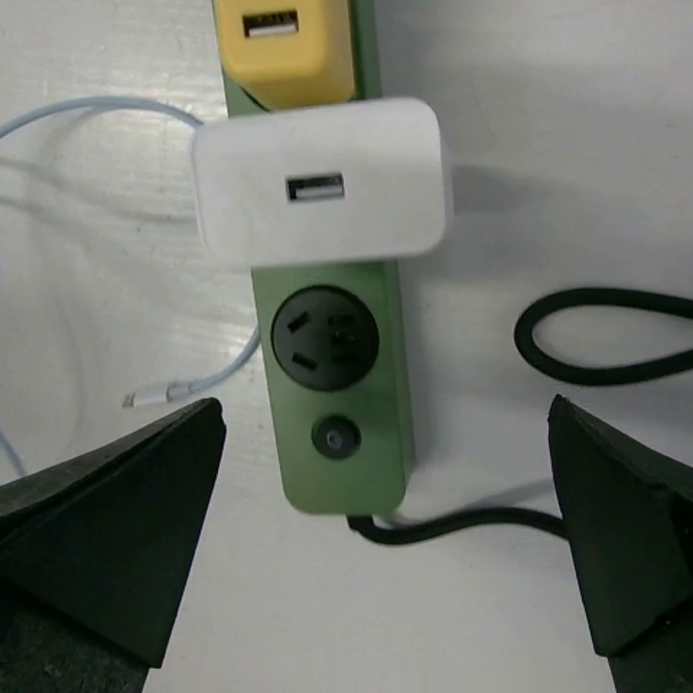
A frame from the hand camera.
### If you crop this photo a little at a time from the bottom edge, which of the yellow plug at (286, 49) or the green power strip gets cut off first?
The green power strip

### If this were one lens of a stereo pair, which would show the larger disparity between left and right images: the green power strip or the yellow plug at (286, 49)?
The yellow plug

